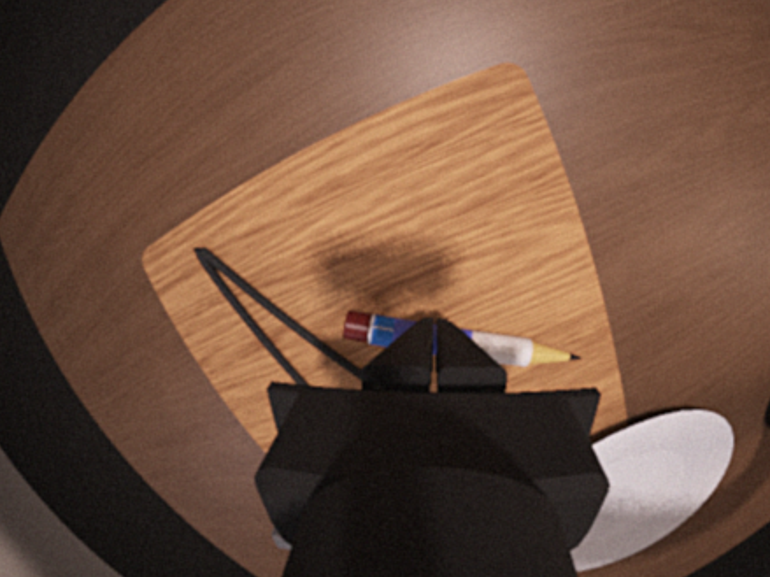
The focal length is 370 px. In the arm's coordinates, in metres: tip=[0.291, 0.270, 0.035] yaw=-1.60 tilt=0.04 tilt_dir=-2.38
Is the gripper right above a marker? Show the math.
Marker: at (491, 342)
Going straight down, the gripper lands at: (433, 304)
Offset right in the image ≈ 0.033 m
Offset up in the image ≈ -0.018 m
Image right, in the arm's axes = (cos(yaw), sin(yaw)) = (cos(-1.60), sin(-1.60)) = (-0.029, -1.000)
Image up, in the arm's axes = (-sin(yaw), cos(yaw)) = (1.000, -0.029)
Move = offset right × image right + offset up × image up = 0.033 × (-0.029, -1.000) + (-0.018) × (1.000, -0.029) = (-0.019, -0.032) m
Goal = tip + move = (0.291, 0.270) + (-0.019, -0.032) = (0.272, 0.238) m
Length of the move = √((-0.019)² + (-0.032)²) = 0.037 m
Lined up (within 0.02 m)? 0.037 ≥ 0.02, so no
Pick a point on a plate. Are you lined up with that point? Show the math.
Plate: at (655, 481)
Going straight down, the gripper lands at: (433, 304)
Offset right in the image ≈ 0.215 m
Offset up in the image ≈ -0.194 m
Image right, in the arm's axes = (cos(yaw), sin(yaw)) = (cos(-1.60), sin(-1.60)) = (-0.029, -1.000)
Image up, in the arm's axes = (-sin(yaw), cos(yaw)) = (1.000, -0.029)
Move = offset right × image right + offset up × image up = 0.215 × (-0.029, -1.000) + (-0.194) × (1.000, -0.029) = (-0.200, -0.209) m
Goal = tip + move = (0.291, 0.270) + (-0.200, -0.209) = (0.091, 0.061) m
Length of the move = √((-0.200)² + (-0.209)²) = 0.289 m
Lined up (within 0.02 m)? 0.289 ≥ 0.02, so no
